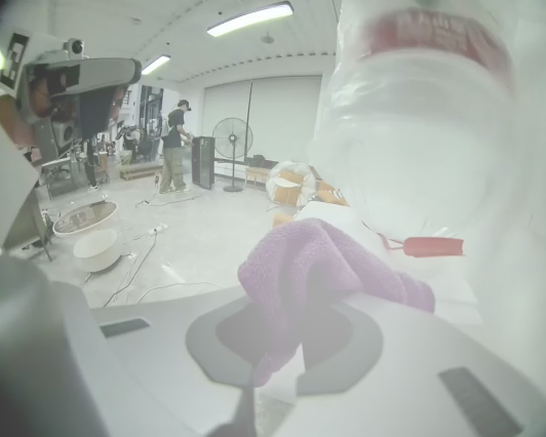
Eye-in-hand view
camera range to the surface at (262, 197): 299 centimetres.
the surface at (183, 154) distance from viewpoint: 253 centimetres.
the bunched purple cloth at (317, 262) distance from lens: 8 centimetres.
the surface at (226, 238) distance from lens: 169 centimetres.
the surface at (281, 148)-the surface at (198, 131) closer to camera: The surface at (281, 148).
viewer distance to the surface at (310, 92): 254 centimetres.
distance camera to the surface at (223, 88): 334 centimetres.
